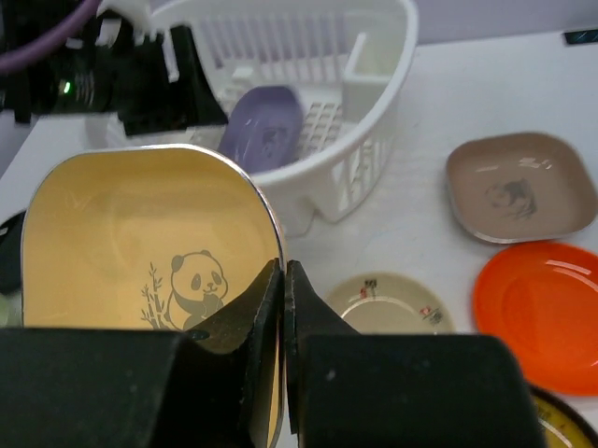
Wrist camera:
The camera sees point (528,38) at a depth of 556 millimeters.
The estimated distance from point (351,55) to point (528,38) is 303 millimeters.
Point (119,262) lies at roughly 200 millimeters from the camera.
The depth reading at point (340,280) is 438 millimeters.
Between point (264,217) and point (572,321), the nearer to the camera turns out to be point (264,217).
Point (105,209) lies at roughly 195 millimeters from the camera.
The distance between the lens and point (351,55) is 474 millimeters.
